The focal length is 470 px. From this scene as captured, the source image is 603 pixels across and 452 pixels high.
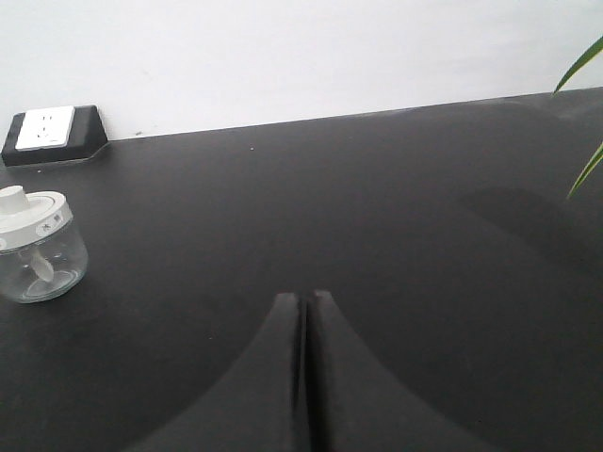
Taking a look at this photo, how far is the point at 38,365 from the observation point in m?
0.35

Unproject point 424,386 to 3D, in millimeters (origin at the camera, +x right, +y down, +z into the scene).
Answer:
(79, 112, 294)

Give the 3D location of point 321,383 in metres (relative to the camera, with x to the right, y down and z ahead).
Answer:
(0.004, 0.031, 0.082)

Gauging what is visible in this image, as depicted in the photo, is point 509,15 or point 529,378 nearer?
point 529,378

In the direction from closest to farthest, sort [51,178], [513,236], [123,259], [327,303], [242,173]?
[327,303] → [513,236] → [123,259] → [242,173] → [51,178]

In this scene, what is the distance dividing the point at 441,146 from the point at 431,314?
1.184 feet

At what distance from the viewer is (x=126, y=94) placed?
0.83m

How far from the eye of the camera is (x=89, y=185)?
26.68 inches

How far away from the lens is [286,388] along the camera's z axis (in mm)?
74

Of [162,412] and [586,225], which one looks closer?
[162,412]

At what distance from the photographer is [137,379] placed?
328mm

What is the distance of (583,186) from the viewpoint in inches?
19.98

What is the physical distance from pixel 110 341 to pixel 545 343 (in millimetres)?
321

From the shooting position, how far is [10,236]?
0.38 m

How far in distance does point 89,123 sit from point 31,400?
0.59 meters

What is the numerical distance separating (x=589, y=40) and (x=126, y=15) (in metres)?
0.78

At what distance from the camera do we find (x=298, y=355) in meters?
0.09

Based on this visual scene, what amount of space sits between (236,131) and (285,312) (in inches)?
29.39

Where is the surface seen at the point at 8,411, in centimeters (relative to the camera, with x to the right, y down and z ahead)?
(-19.8, 13.7, 31.6)

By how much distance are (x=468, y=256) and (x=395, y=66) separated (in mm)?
488

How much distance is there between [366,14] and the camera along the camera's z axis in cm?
76.3

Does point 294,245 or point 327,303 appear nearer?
point 327,303

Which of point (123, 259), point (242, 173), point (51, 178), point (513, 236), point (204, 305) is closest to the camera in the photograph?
point (204, 305)
